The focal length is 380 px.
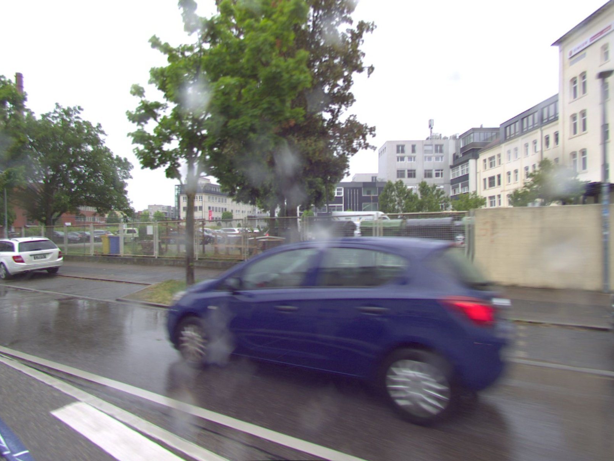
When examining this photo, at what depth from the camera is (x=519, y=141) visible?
62437 mm

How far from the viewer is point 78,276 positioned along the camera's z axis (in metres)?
13.7

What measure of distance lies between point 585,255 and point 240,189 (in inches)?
735

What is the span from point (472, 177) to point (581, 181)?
5591 cm

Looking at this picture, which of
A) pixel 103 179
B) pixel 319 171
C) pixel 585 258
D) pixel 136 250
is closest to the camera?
pixel 585 258

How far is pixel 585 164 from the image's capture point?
38833 millimetres

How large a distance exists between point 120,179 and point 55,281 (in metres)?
20.6

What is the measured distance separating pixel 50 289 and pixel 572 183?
2710 cm

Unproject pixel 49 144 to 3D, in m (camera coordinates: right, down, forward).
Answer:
(-17.49, -5.69, 25.30)

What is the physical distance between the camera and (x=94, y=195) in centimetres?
2767

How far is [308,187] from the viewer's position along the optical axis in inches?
798

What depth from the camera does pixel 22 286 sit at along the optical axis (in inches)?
512

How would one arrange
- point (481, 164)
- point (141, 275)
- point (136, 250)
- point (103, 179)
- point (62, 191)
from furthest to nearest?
point (481, 164) → point (103, 179) → point (62, 191) → point (136, 250) → point (141, 275)

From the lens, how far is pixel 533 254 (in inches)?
361

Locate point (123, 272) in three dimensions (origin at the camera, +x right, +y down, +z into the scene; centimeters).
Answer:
(-705, 157, 1446)

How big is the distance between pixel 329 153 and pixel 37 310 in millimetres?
11954

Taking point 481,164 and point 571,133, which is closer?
point 571,133

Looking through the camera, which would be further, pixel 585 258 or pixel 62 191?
pixel 62 191

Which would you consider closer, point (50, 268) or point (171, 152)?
point (171, 152)

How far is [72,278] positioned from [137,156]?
21.5ft

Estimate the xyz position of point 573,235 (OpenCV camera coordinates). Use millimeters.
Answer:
(6010, 109, 8872)

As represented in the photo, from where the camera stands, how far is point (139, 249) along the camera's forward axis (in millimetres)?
17767

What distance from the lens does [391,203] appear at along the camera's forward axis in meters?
64.6
